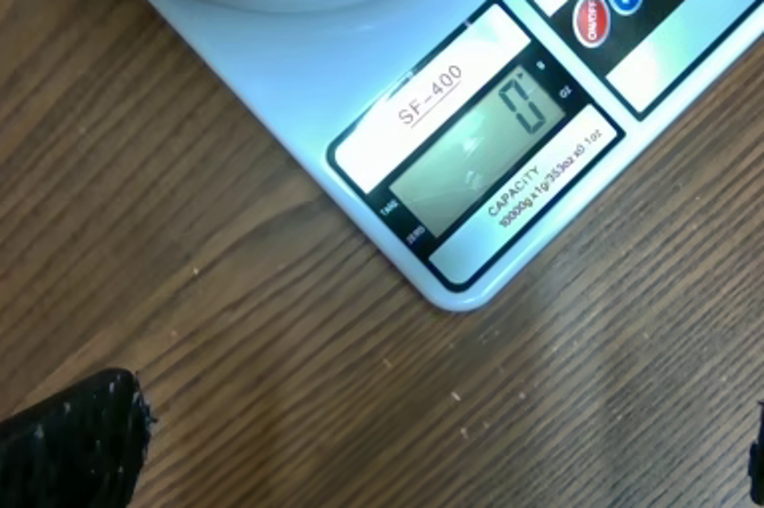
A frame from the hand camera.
**Estimate the physical length of the display seen at column 515, row 114 from the picture. (Unit: centimeters) Roughly is fine. Just the number.**
5

**Hey, how wide's the display seen at column 515, row 114? (Unit: centimeters) Roughly is fine. Just the number.**
2

**How far is the white scale from me, looking through this camera? (Unit: centimeters) Roughly is fine. Just the number.**
18

**From the camera, how far is the display seen at column 515, row 114? (Unit: centimeters) Roughly is fine. Just the number.**
18

